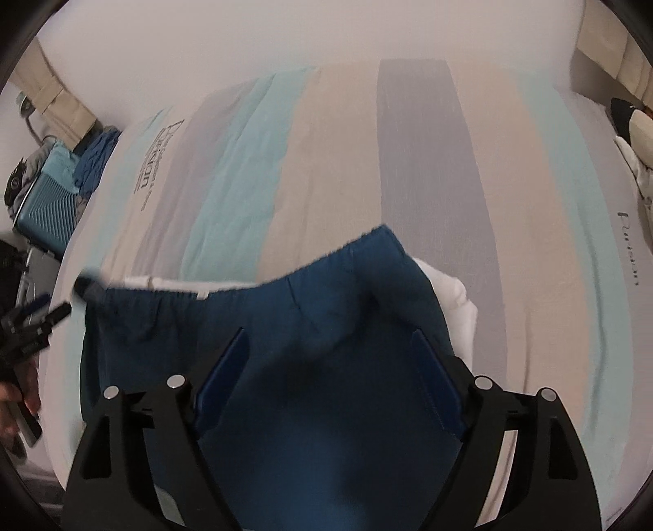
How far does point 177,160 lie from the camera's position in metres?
0.411

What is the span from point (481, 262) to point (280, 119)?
1.231 ft

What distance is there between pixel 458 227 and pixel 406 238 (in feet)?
0.206

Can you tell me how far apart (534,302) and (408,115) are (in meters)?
0.310

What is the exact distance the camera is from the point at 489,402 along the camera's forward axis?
0.062 meters

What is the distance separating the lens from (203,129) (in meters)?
0.425

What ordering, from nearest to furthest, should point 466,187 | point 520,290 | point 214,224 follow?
point 520,290 < point 466,187 < point 214,224

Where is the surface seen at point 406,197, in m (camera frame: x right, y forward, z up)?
(0.088, 0.281, 0.077)

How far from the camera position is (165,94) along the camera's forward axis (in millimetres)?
505

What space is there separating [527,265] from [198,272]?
1.291ft

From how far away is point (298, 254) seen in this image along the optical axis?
10.69 inches

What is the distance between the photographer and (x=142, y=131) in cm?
52.6

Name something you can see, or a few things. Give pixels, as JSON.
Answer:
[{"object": "white garment", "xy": [453, 298]}]

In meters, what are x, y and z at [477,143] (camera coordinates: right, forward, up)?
(0.209, 0.289, 0.173)

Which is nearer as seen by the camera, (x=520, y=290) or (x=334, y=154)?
(x=520, y=290)

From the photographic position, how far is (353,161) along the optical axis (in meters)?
0.314

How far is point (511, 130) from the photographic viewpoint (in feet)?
0.936

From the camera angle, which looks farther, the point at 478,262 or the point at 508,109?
the point at 508,109
